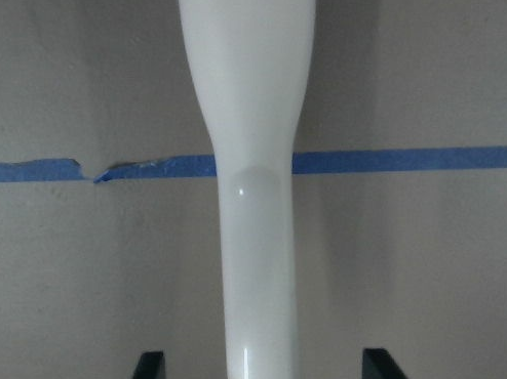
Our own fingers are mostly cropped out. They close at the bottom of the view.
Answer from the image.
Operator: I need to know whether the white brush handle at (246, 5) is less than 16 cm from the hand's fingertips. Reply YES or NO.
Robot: YES
